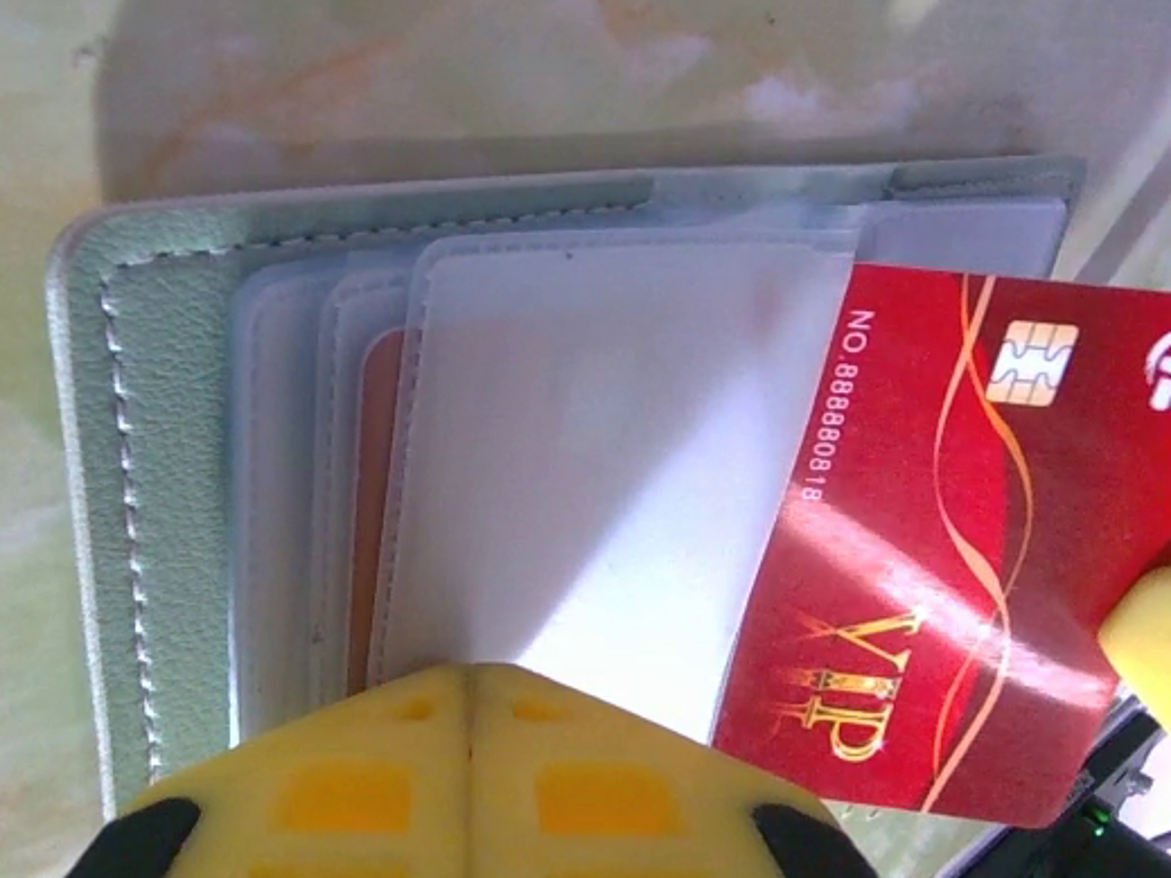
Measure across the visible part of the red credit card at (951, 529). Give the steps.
Physical size ≈ 4.9 cm
Opposite edges: (793, 479), (1128, 586)
Size in the image = √((1128 - 793)² + (586 - 479)²) = 352 px
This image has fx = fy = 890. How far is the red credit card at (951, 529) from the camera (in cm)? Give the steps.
Depth = focal length × physical size / size in the image = 890 × 4.9 / 352 = 12.4 cm
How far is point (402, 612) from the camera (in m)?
0.086
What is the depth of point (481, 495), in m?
0.086
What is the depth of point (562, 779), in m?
0.069
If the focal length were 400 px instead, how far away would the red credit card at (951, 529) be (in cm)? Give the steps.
Depth = focal length × physical size / size in the image = 400 × 4.9 / 352 = 5.6 cm
